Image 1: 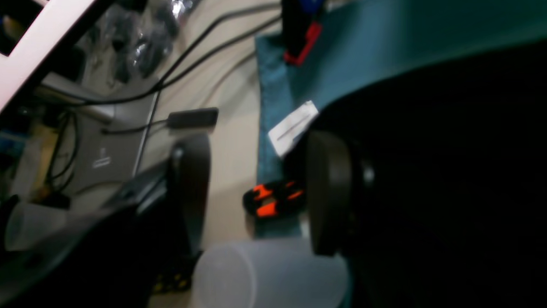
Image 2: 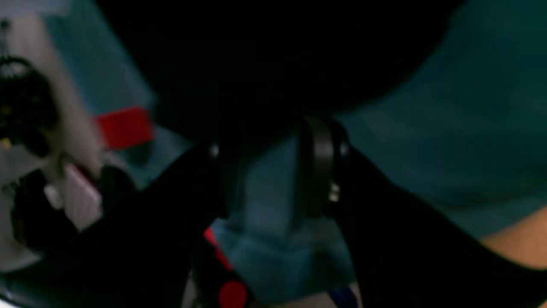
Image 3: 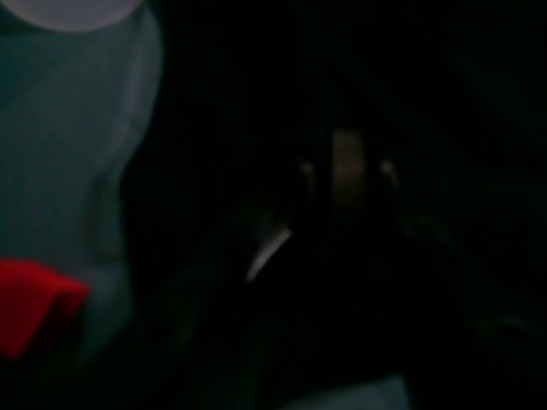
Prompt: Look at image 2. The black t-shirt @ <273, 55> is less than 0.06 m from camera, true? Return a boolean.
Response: False

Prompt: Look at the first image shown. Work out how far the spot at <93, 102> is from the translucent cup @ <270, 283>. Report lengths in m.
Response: 0.495

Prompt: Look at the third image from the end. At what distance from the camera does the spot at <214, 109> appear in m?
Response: 0.453

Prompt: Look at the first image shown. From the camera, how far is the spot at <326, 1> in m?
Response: 0.384

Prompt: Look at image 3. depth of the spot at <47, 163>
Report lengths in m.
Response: 0.226

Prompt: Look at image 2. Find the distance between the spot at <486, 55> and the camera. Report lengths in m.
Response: 0.073

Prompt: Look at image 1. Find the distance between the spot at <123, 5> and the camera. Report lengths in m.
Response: 0.606

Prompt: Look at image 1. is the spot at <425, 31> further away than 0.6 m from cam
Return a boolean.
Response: False

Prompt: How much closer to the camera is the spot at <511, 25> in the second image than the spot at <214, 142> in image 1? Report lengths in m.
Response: 0.374

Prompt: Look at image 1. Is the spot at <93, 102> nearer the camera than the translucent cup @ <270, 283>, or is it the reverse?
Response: translucent cup @ <270, 283>

